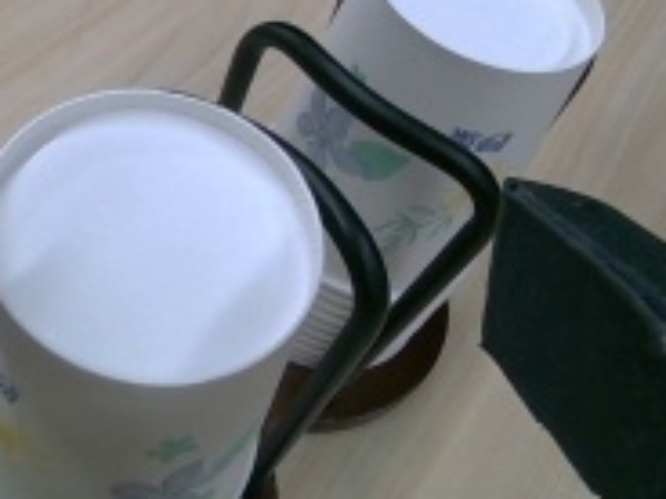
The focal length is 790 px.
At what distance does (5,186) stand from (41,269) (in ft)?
0.073

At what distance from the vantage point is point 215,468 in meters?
0.141

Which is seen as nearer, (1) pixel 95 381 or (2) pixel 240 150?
(1) pixel 95 381

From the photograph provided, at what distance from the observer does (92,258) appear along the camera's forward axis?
0.117 metres

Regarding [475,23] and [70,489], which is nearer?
[70,489]

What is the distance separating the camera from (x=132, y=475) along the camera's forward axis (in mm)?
129

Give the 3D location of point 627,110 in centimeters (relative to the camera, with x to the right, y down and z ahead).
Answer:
(13.6, -6.7, 40.6)

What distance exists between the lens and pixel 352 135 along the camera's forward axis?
0.621ft

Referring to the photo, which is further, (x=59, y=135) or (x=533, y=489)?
(x=533, y=489)

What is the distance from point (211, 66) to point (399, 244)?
0.167 metres

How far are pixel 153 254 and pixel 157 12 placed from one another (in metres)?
0.255

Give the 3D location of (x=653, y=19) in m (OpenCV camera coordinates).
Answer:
(0.167, -0.124, 0.456)

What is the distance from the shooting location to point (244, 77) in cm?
18.8

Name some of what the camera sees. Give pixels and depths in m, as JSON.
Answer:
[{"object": "top cup", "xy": [153, 254], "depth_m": 0.121}]

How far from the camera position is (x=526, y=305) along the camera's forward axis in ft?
0.318

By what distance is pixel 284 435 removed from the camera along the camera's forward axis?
0.201 m

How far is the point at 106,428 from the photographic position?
0.117 metres

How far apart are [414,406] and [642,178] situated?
0.554 ft
